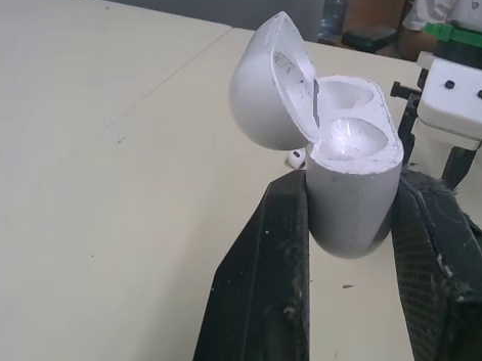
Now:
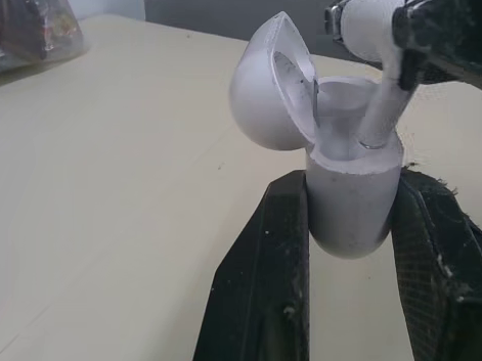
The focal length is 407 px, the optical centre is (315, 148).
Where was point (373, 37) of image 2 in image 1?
moved
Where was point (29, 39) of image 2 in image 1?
out of view
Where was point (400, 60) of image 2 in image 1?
moved
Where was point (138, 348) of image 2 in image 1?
out of view
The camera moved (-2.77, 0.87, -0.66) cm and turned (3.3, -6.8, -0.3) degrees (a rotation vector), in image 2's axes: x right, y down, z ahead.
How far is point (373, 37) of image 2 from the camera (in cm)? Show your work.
Same point in image 1: it moved, so can't triangulate
Depth: about 6.8 cm
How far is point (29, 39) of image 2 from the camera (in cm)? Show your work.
Same point in image 1: out of view, so can't triangulate
Depth: about 42.3 cm
